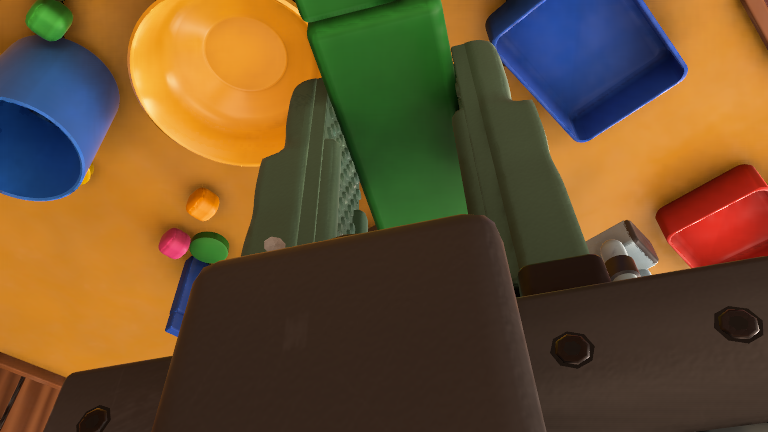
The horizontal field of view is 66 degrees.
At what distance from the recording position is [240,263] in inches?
2.33

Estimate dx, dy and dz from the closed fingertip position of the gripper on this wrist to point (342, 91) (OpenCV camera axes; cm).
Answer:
(-1.4, 0.0, -1.9)

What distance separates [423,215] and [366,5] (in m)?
0.06

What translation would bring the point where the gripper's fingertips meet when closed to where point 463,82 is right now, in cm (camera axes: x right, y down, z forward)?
(1.3, -0.1, -2.5)

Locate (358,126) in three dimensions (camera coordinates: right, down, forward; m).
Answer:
(-0.006, -0.022, 0.143)

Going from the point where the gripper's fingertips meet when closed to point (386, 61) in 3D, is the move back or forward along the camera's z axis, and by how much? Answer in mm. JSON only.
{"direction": "back", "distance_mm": 24}

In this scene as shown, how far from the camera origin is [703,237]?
57.1cm

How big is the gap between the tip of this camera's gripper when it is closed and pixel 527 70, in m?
0.31

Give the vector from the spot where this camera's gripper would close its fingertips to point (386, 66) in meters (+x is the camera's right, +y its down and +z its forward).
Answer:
(-0.004, -0.005, -0.023)

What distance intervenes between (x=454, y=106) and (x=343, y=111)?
0.03 meters

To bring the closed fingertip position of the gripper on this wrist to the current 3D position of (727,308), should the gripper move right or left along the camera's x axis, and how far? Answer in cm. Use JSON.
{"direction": "right", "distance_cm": 3.4}

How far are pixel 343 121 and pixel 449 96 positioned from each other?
2.6 cm

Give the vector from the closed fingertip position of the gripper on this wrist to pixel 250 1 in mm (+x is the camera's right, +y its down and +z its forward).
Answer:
(-93, -114, 238)

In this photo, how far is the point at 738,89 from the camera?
463 millimetres

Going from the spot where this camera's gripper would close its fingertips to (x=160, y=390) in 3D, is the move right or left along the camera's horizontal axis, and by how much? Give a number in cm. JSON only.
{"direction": "left", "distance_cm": 3.4}

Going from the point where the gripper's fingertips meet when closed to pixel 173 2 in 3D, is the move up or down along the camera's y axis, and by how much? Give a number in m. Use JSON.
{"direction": "up", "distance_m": 0.106}

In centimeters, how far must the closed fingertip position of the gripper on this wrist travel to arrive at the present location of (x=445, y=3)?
28.4

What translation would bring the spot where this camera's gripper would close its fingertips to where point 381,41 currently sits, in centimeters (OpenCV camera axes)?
(-0.5, -0.9, -2.8)

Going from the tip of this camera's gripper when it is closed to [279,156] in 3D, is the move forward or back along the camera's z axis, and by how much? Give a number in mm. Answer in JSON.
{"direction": "back", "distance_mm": 29}

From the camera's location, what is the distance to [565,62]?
1.441ft
